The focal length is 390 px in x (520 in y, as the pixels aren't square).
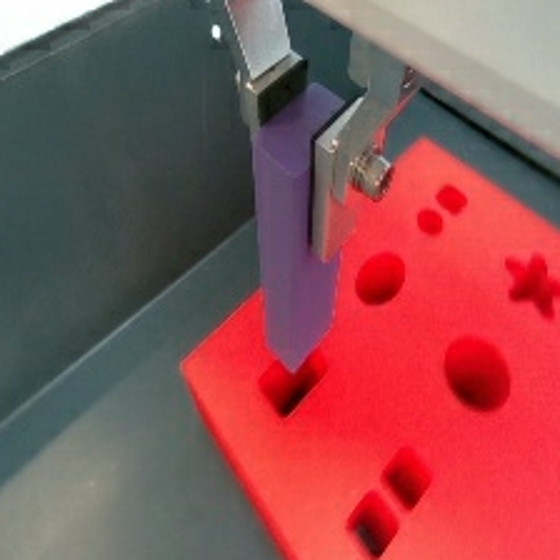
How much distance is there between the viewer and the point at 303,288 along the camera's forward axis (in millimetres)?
162

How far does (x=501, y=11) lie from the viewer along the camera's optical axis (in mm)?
61

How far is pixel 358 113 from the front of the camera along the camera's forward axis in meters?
0.106

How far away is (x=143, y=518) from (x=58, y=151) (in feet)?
0.582

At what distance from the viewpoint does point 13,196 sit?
23.4cm

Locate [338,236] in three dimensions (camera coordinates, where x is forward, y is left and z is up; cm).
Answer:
(13.8, -2.1, 1.2)

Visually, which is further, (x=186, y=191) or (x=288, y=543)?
(x=186, y=191)

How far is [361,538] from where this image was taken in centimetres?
21.2

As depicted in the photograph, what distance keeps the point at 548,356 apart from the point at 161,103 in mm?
269

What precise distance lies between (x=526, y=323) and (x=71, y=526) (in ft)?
0.941

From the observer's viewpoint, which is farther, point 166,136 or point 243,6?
point 166,136

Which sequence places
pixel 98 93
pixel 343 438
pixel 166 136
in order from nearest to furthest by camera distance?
1. pixel 343 438
2. pixel 98 93
3. pixel 166 136

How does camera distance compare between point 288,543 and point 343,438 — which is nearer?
point 288,543

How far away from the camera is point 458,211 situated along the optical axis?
28.5cm

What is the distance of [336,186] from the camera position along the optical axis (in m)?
0.119

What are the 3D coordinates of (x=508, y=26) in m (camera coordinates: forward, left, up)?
(0.061, -0.036, 0.030)

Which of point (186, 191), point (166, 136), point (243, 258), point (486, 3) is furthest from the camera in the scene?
point (243, 258)

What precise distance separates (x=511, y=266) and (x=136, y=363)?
0.862 ft

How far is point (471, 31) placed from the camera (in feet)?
0.214

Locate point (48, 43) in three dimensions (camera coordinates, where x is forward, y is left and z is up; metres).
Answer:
(0.227, 0.134, 0.103)

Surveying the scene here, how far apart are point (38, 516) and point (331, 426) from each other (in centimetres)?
18.7

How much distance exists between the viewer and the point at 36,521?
236mm

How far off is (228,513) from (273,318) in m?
0.108
